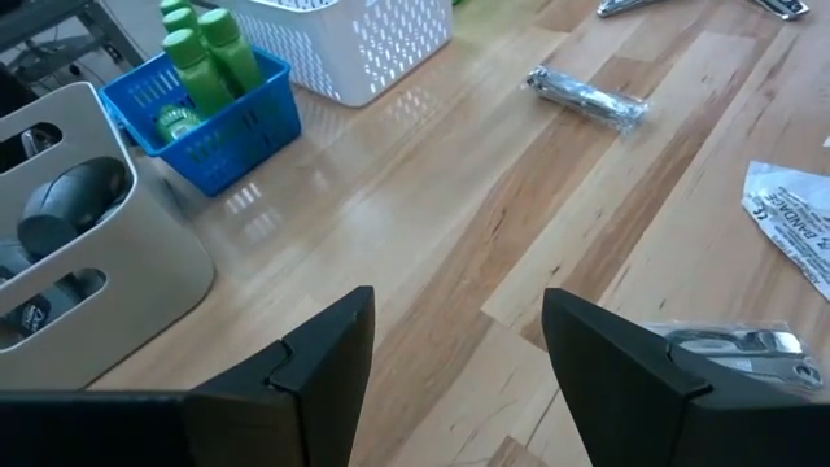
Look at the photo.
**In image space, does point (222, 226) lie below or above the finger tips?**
Above.

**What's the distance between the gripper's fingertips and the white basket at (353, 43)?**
About 25.4 cm.

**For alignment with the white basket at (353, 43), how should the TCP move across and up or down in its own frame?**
Left by 5.7 cm and up by 8.4 cm.

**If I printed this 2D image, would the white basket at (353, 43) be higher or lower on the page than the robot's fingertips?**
Higher.

